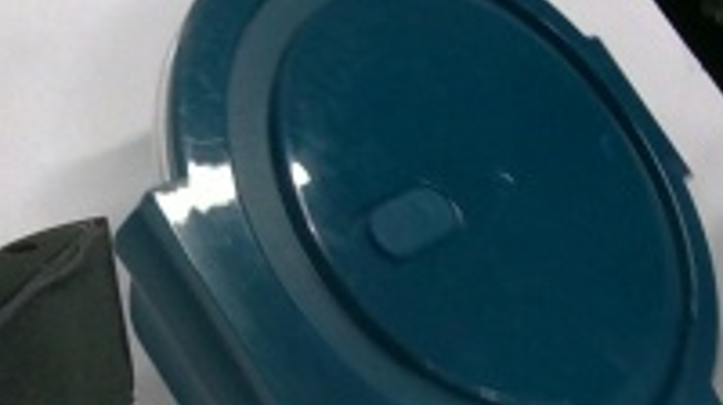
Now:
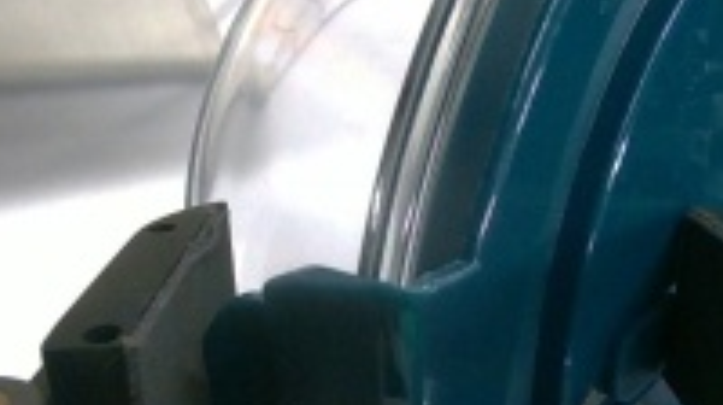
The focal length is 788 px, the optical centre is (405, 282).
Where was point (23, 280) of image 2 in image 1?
out of view
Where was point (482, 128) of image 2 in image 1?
moved
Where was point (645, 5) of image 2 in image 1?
moved
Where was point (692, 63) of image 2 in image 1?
moved
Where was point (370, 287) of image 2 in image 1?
moved
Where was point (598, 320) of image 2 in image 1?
moved
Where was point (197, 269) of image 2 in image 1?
on the gripper
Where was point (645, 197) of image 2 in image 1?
moved
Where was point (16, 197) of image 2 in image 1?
out of view
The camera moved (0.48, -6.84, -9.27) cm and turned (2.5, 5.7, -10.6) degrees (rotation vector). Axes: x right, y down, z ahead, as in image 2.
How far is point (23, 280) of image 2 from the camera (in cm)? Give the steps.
Same point in image 1: out of view, so can't triangulate
Estimated depth ≈ 27.1 cm
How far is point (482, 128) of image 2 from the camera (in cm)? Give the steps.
Same point in image 1: it moved, so can't triangulate
Estimated depth ≈ 7.8 cm
